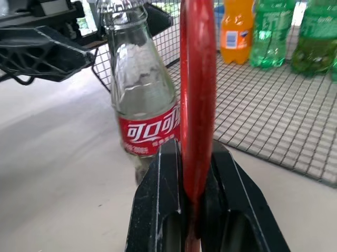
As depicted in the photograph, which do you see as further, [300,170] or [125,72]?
[300,170]

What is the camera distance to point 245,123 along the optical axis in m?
0.278

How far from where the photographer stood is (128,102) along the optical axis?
0.141 m

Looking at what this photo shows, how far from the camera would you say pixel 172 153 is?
0.073 m

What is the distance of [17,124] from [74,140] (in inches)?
5.38

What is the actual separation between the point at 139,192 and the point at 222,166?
28mm

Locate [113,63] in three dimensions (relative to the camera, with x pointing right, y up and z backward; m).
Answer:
(-0.034, 0.041, -0.133)

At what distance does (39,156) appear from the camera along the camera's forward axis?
279mm

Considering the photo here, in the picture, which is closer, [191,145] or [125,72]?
[191,145]

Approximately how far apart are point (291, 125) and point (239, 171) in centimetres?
24.1

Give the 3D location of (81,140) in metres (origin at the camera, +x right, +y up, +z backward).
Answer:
(-0.118, -0.020, -0.293)

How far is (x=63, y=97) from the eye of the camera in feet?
1.325

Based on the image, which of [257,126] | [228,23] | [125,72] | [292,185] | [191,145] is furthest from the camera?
[228,23]

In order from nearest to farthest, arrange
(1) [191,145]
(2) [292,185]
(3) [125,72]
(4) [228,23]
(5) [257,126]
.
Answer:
(1) [191,145] → (3) [125,72] → (2) [292,185] → (5) [257,126] → (4) [228,23]

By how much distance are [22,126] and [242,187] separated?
38.6cm

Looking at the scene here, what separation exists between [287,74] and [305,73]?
0.026 meters

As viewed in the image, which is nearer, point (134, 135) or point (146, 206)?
point (146, 206)

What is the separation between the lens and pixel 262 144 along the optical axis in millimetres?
246

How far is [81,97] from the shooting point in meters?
0.390

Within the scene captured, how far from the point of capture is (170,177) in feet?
0.211

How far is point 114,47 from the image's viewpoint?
0.126 meters

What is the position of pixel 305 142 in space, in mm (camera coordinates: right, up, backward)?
(163, -19, -240)

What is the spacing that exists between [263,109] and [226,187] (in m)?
0.269
